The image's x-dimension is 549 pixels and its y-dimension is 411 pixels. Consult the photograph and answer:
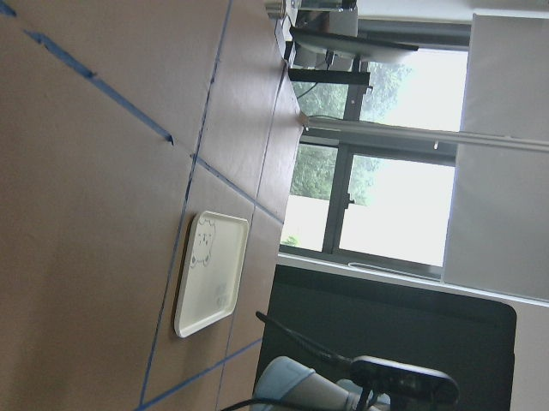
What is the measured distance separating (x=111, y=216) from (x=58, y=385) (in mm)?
192

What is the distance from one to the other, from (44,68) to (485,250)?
243.5 cm

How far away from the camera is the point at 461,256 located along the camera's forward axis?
231.9cm

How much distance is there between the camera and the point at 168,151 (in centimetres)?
57.6

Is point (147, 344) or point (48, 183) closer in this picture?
point (48, 183)

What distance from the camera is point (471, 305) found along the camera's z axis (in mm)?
1971

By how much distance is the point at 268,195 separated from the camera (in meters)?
1.166

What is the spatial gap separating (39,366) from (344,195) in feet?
8.043

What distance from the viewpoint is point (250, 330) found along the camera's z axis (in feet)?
3.939

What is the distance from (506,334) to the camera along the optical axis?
191.8 cm

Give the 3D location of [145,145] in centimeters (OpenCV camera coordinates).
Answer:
(-16.8, -8.2, 51.9)

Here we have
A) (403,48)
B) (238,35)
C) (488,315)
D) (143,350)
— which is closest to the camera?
(143,350)

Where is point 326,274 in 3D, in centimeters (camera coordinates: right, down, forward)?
(27.4, 35.6, 212.8)

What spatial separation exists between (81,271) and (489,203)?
240.4 cm

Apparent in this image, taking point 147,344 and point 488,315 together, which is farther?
point 488,315

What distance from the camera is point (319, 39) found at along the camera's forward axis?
3.327 feet

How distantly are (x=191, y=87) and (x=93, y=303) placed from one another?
13.54 inches

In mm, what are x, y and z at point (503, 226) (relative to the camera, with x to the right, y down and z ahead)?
(1315, 107, 2297)

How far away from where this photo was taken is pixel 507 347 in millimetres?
1906

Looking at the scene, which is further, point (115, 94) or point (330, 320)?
point (330, 320)

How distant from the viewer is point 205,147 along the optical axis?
0.697 meters

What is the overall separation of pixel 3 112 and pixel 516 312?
2.311 metres

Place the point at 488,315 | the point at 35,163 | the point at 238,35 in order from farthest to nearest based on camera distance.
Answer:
the point at 488,315
the point at 238,35
the point at 35,163
